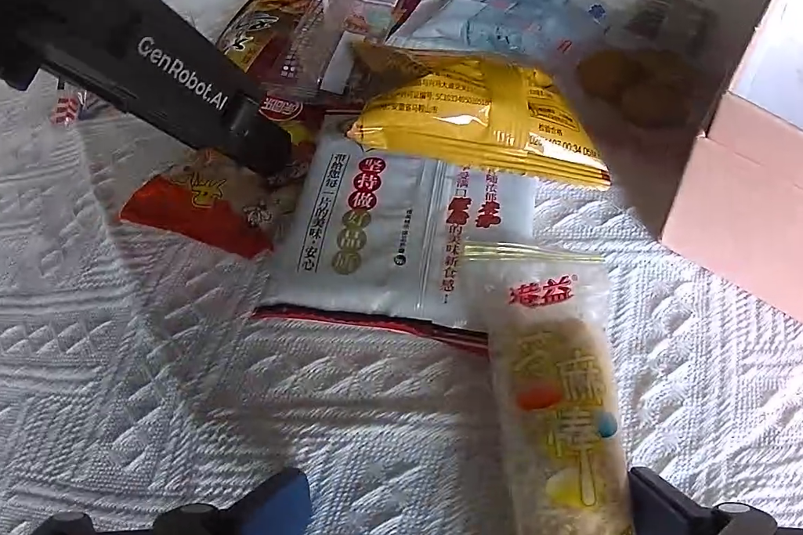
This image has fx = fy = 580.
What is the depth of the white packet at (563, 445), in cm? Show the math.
Real size ≈ 3.2 cm
Edge pixels: (503, 455), (620, 437)
Size in pixels = √((620 − 503)² + (455 − 437)²) = 118 px
Distance = focal length × real size ÷ size in pixels = 580 × 3.2 ÷ 118 = 15.7 cm
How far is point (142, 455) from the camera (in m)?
0.166
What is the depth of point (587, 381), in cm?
15.8
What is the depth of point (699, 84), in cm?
22.8
